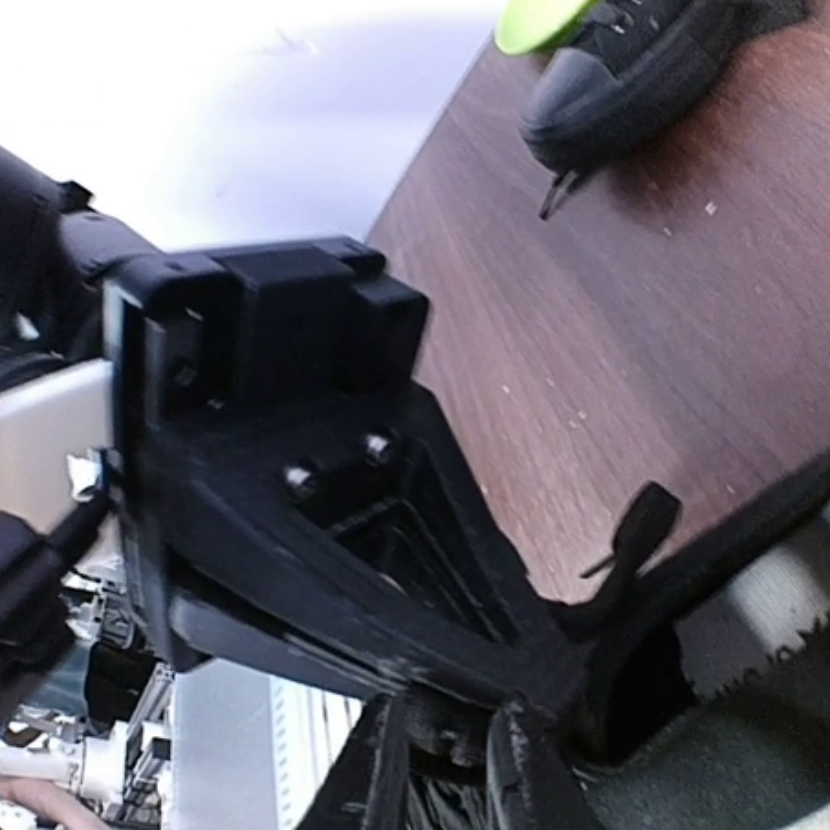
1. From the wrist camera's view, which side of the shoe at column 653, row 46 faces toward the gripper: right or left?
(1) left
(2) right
(1)
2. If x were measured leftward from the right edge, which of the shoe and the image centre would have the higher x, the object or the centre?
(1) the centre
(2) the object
(1)
